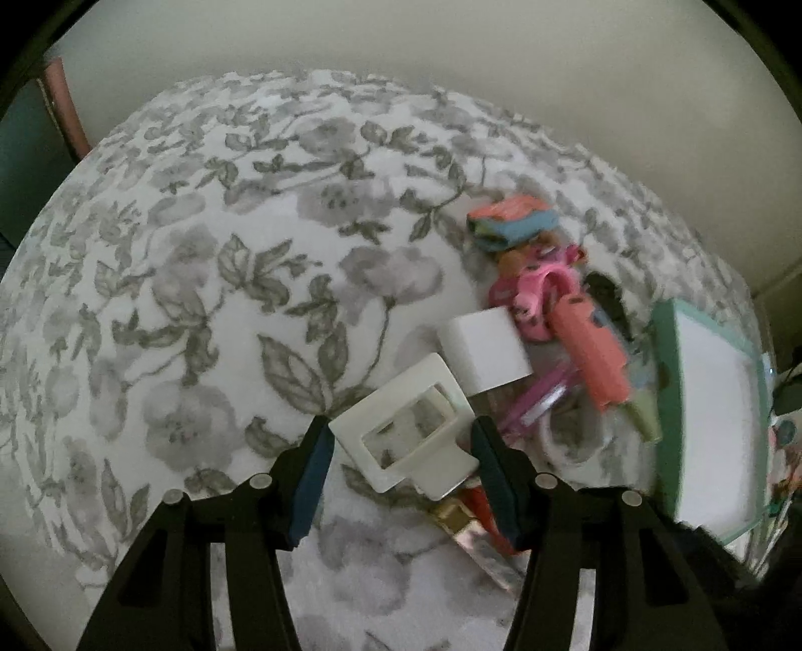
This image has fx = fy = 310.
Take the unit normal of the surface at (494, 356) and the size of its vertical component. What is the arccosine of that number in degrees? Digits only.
2
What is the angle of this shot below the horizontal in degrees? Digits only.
66
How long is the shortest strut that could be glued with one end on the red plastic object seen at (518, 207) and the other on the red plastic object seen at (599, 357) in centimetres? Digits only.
7.5
